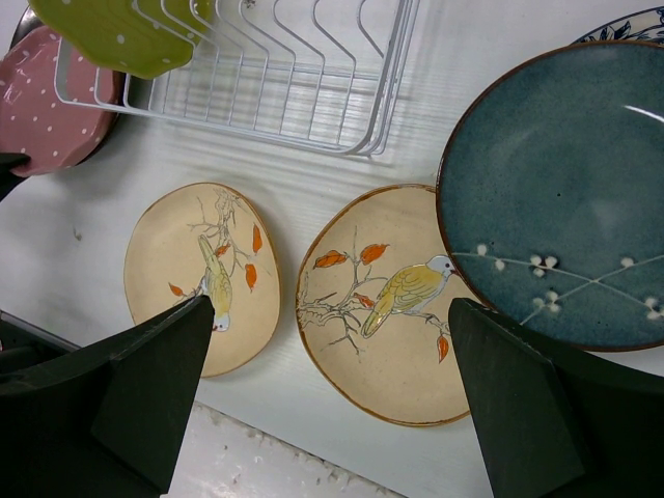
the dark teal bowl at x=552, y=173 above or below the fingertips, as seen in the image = above
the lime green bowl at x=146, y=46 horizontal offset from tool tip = 6.8 inches to the left
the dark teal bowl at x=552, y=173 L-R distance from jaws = 6.4 inches to the right
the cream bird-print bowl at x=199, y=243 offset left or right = 5.5 inches to the left
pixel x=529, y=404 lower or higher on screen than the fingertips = lower
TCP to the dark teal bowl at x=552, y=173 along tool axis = 6.1 inches
